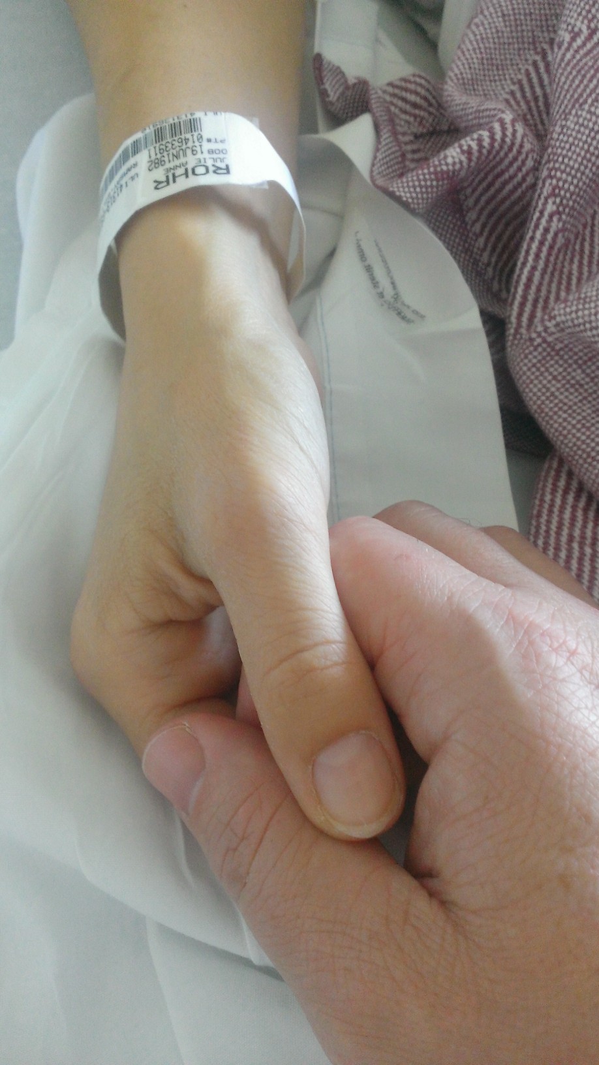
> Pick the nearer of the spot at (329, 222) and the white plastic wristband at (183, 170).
the white plastic wristband at (183, 170)
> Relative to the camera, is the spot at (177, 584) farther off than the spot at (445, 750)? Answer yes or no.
yes
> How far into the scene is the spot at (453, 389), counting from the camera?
about 0.330 m
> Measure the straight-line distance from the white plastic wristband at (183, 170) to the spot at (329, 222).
about 0.088 m
